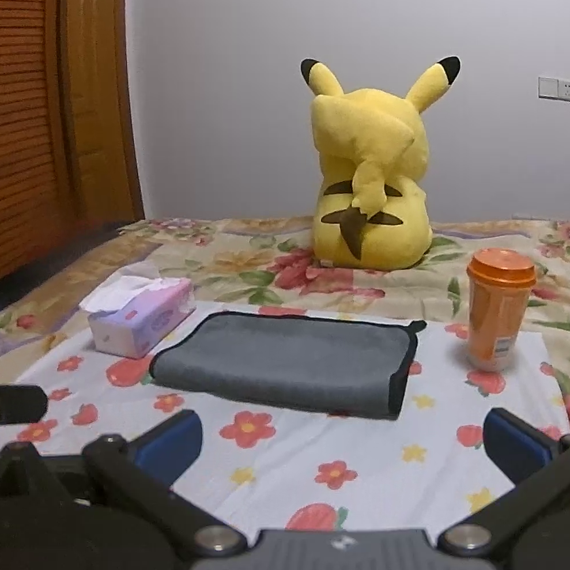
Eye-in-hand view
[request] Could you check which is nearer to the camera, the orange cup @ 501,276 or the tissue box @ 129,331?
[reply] orange cup
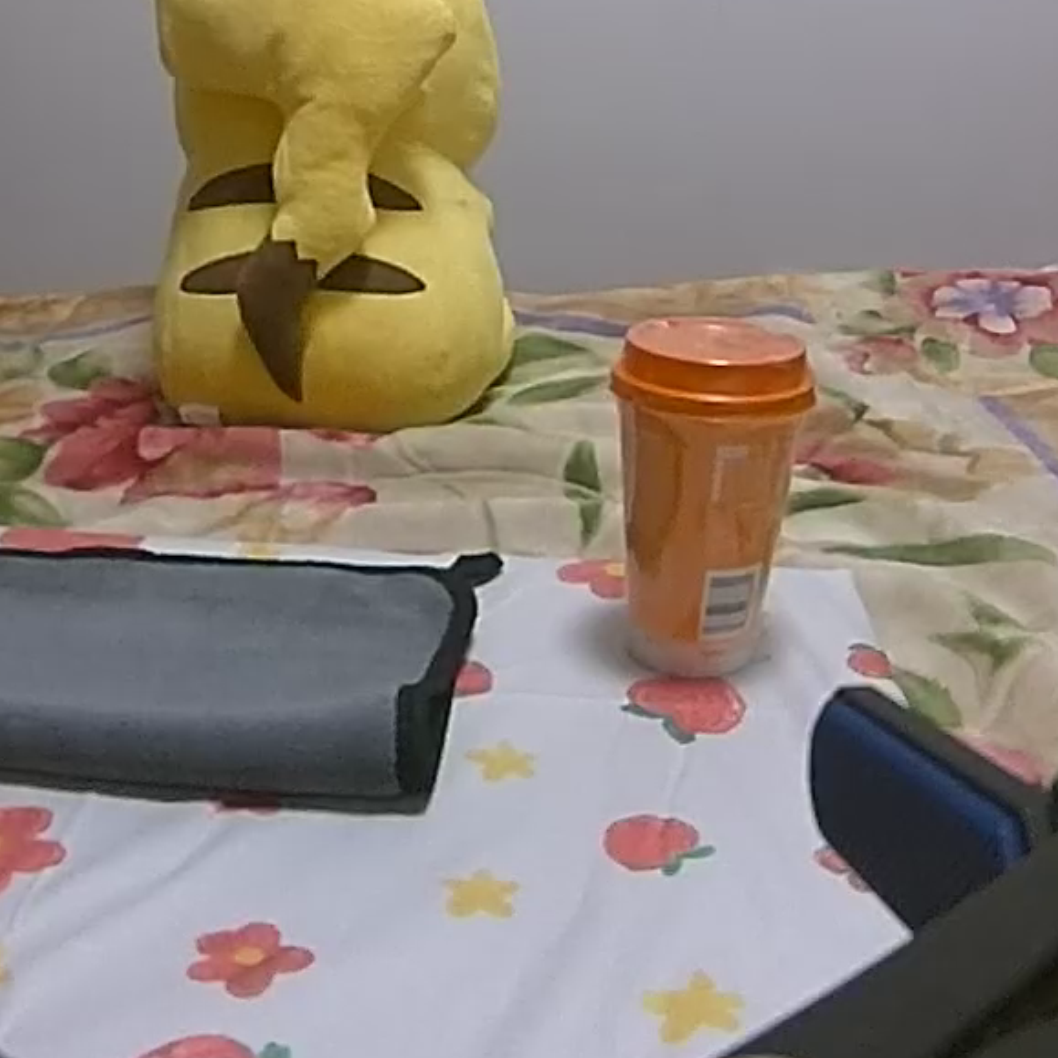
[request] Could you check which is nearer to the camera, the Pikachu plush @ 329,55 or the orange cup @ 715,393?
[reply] orange cup
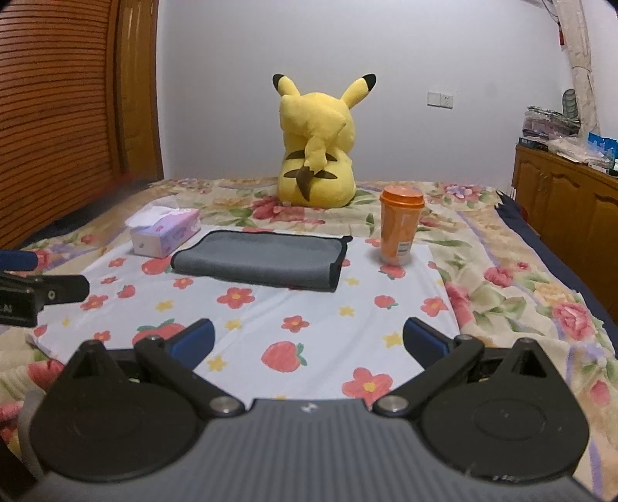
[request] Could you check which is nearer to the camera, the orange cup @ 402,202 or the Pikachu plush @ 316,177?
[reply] orange cup
